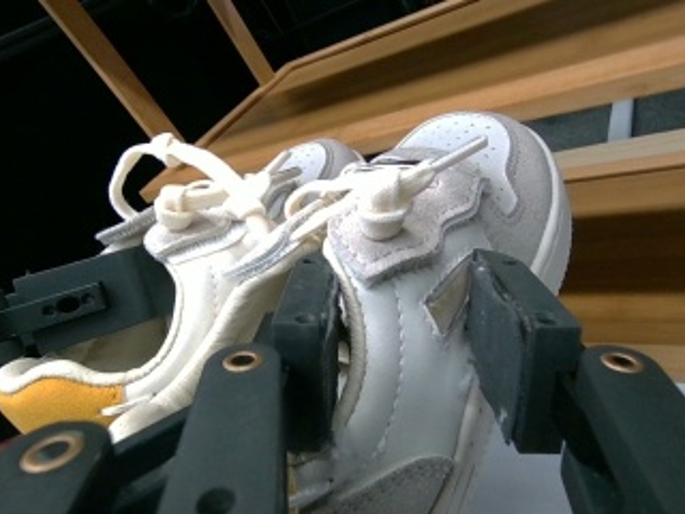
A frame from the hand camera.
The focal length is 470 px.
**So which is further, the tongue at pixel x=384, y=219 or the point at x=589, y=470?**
The tongue at pixel x=384, y=219.

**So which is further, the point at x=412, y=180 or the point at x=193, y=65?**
The point at x=193, y=65.

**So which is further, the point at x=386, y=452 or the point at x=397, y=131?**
The point at x=397, y=131.

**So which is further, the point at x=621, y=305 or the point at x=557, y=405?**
The point at x=621, y=305.

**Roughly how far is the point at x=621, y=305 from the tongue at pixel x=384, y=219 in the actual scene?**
28.1 cm.

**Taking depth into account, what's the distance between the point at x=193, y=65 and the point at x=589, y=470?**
158.9 cm.

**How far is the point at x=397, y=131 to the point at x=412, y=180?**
12.9 cm.

